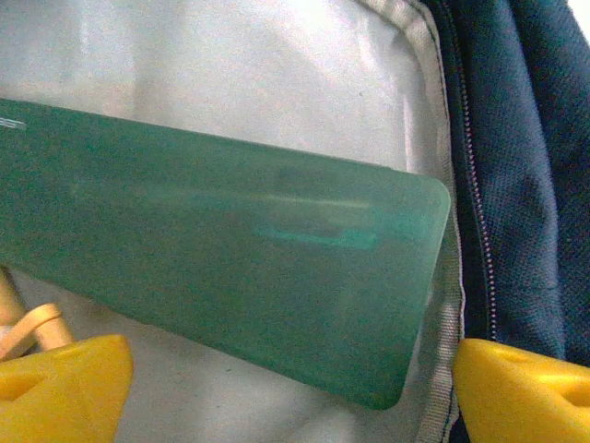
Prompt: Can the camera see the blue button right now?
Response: no

